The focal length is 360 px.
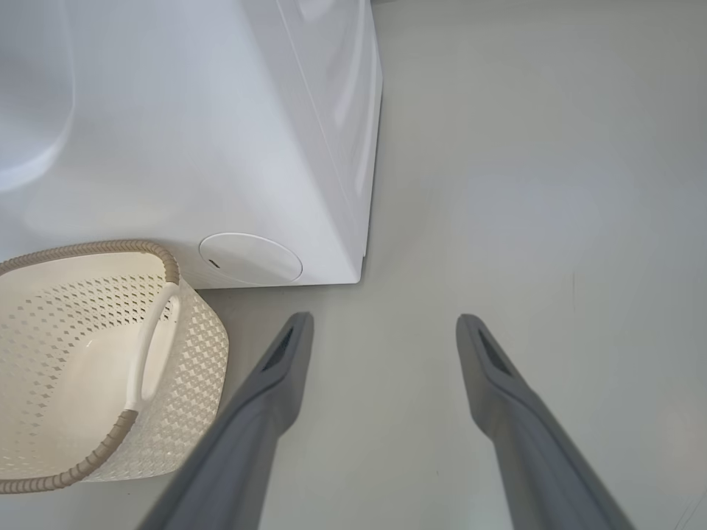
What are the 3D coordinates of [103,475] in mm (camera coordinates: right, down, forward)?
(-185, 156, 268)

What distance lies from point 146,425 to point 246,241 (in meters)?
0.173

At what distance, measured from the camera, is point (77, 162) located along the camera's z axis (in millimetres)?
277

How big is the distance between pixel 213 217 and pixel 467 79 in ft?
1.560

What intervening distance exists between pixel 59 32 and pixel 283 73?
0.400ft

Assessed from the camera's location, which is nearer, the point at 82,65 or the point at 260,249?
the point at 82,65

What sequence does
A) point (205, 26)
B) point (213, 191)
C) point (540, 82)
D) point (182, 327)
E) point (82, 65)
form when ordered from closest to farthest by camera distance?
1. point (205, 26)
2. point (82, 65)
3. point (213, 191)
4. point (182, 327)
5. point (540, 82)

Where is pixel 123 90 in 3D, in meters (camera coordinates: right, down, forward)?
(-0.139, -0.106, 0.219)

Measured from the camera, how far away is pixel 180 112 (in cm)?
23.1

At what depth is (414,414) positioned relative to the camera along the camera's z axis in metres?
0.339

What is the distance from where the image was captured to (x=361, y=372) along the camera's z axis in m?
0.374

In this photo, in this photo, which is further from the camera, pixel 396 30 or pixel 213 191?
pixel 396 30

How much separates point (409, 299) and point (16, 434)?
0.473 m

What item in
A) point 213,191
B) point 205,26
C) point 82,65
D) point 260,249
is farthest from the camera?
point 260,249

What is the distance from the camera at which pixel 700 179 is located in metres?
0.385

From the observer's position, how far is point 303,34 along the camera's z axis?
0.257m

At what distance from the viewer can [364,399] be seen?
1.177 ft

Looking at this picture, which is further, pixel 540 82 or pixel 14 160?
pixel 540 82

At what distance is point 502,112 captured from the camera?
517mm

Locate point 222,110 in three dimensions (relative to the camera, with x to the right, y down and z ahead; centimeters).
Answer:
(-8.1, -9.6, 22.6)

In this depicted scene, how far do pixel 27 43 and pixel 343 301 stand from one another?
0.330 metres

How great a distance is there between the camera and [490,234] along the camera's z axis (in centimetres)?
41.9

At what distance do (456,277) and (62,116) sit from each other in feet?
1.213
